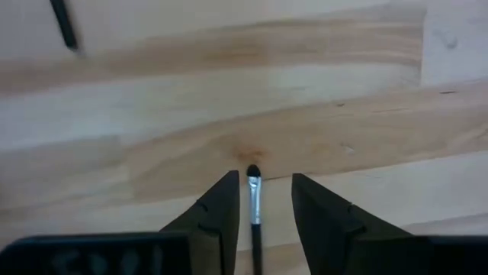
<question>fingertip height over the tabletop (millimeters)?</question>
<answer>30 millimetres.</answer>
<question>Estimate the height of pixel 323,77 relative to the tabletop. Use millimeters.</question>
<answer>0 millimetres.</answer>
